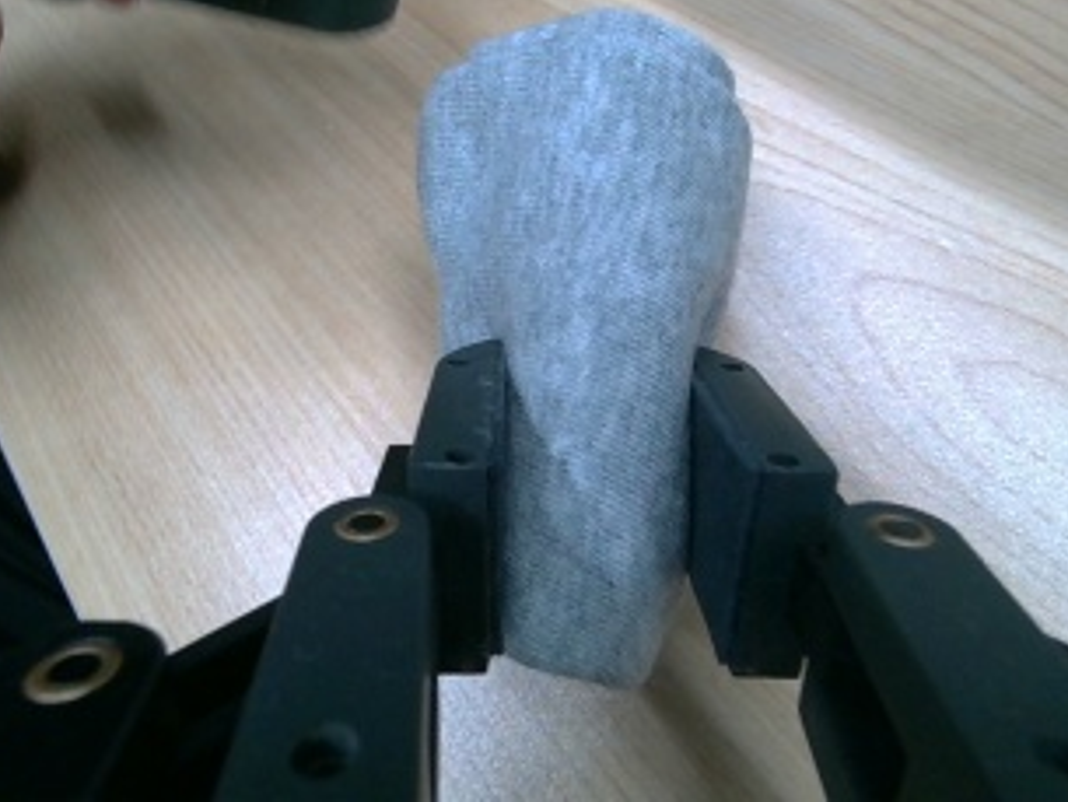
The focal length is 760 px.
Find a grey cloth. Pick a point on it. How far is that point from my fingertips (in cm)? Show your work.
Where the fingertips would meet: pixel (587, 425), depth ≈ 11.2 cm
Grey cloth: pixel (583, 127), depth ≈ 8.6 cm
Forward = object depth - fingertip depth = 8.6 - 11.2 = -2.6 cm
Right of the fingertips ≈ -0.3 cm
Down from the fingertips ≈ -3.5 cm
Distance = √(forward² + right² + down²) = √((-2.6)² + (-0.3)² + (-3.5)²) = 4.4 cm
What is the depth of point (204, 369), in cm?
15.2
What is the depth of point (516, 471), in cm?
8.3
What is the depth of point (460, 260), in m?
0.100
